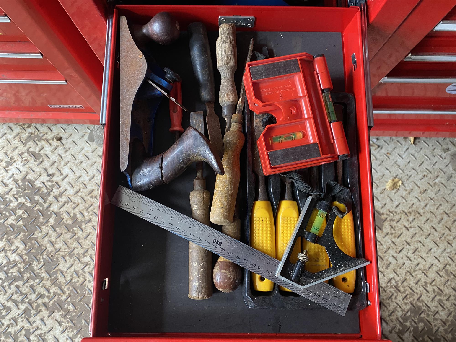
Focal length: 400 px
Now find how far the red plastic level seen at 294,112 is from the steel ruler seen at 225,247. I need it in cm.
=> I get 17.6 centimeters.
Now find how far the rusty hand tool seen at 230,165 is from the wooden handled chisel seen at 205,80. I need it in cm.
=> I get 11.8 centimeters.
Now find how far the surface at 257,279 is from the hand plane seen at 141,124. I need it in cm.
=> I get 23.4 centimeters.
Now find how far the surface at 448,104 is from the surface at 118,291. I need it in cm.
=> I get 60.5 centimeters.
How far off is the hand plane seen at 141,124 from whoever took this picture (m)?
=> Approximately 0.501 meters.
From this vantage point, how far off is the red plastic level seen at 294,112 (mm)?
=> The red plastic level seen at 294,112 sits about 472 millimeters away.
